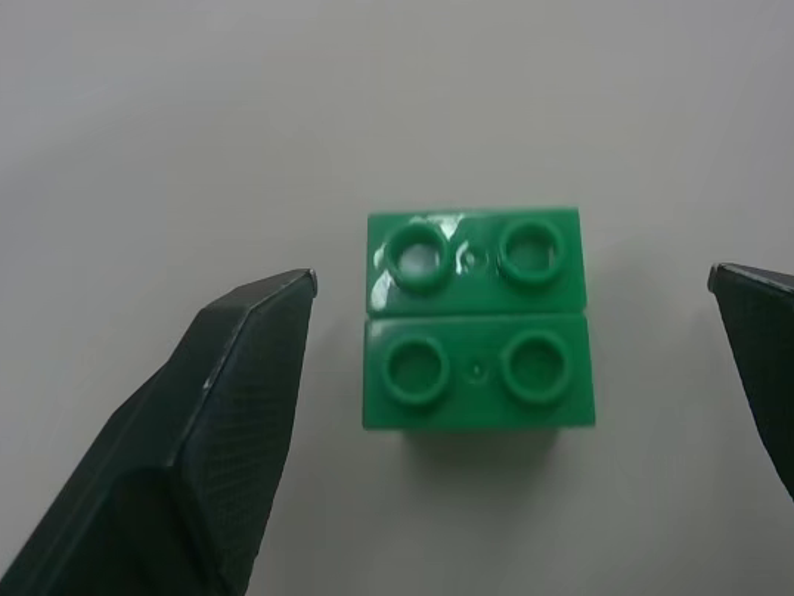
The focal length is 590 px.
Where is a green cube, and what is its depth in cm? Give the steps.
Pixel: (477, 338)
Edges: (475, 209), (479, 429)
Size in the image = sqrt((479 - 475)**2 + (429 - 209)**2) = 220 px
Actual size ~ 3.5 cm
Depth = focal length * actual size / size in the image = 590 * 3.5 / 220 = 9.4 cm
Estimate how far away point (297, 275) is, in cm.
9.8
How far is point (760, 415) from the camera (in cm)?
8.5
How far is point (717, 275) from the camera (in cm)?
9.8
